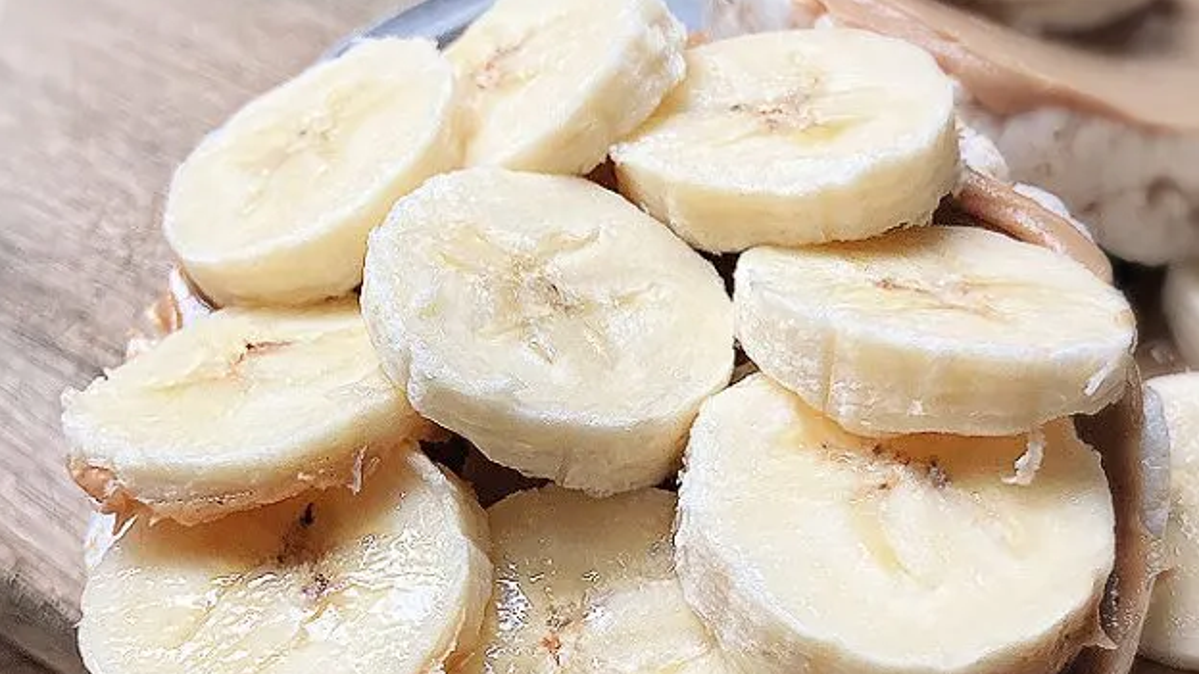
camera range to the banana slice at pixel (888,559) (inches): 8.5
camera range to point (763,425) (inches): 8.8
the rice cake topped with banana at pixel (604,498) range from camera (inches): 9.1
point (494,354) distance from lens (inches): 8.8
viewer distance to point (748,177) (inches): 9.4
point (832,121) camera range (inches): 9.7
